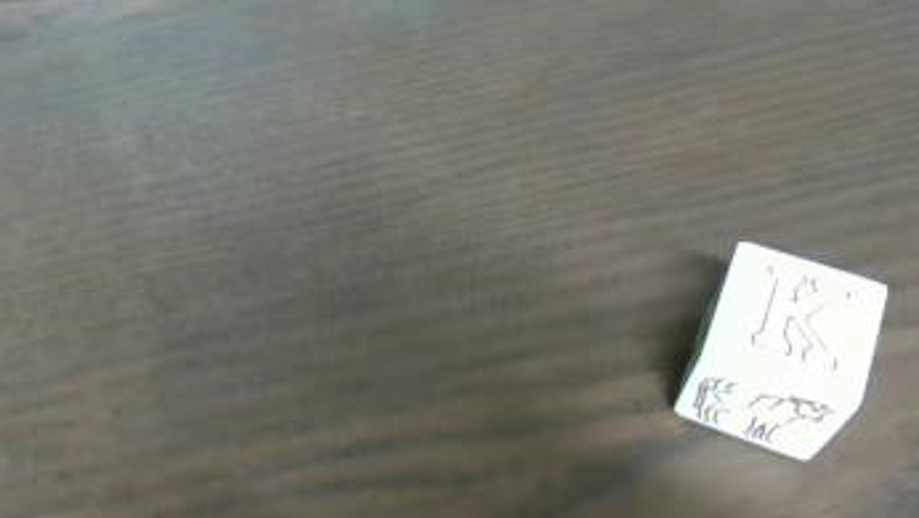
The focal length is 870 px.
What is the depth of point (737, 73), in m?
0.24
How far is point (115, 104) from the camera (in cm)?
25.6
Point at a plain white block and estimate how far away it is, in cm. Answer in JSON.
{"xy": [784, 346], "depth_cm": 16.9}
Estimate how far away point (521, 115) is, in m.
0.24
